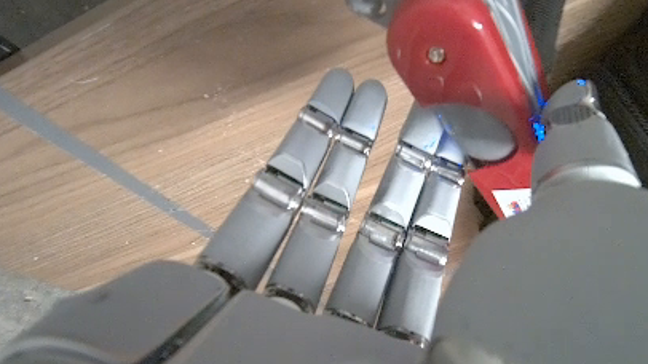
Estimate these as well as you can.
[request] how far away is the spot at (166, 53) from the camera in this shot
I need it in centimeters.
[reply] approximately 25.2 centimeters
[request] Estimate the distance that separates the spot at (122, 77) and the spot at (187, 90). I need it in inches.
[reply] approximately 1.5 inches
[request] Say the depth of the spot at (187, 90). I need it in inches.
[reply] approximately 10.7 inches
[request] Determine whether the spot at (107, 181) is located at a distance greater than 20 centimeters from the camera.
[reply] yes
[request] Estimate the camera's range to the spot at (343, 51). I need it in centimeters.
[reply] approximately 25.3 centimeters
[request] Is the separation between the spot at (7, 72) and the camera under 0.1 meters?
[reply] no
